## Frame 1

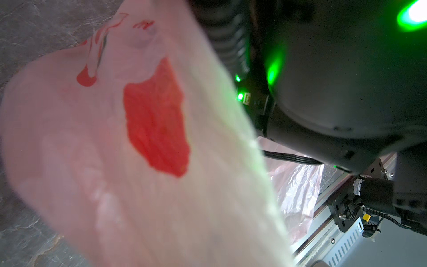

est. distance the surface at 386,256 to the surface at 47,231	65.3 cm
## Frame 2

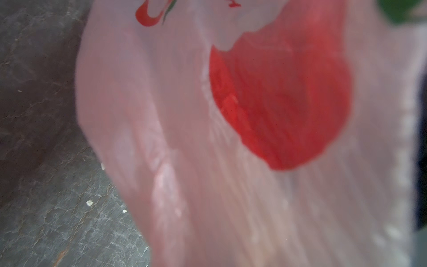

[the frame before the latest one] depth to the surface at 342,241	31.9 cm
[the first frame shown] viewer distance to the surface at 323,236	30.4 cm
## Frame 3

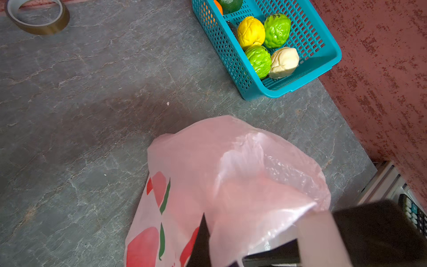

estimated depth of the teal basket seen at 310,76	30.9 cm
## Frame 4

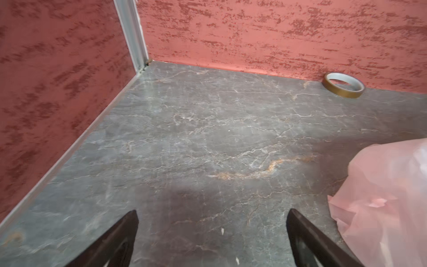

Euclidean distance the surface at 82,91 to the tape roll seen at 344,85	62.2 cm
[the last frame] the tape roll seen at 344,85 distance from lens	39.9 cm
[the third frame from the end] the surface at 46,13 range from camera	17.6 cm
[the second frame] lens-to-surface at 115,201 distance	20.1 cm
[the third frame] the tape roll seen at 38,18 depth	30.1 cm
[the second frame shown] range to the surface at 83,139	19.0 cm
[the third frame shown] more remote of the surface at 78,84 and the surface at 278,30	The surface at 278,30
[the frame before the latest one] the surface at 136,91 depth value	31.7 cm
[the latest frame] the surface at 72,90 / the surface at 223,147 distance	30.1 cm
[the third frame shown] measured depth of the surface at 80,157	26.4 cm
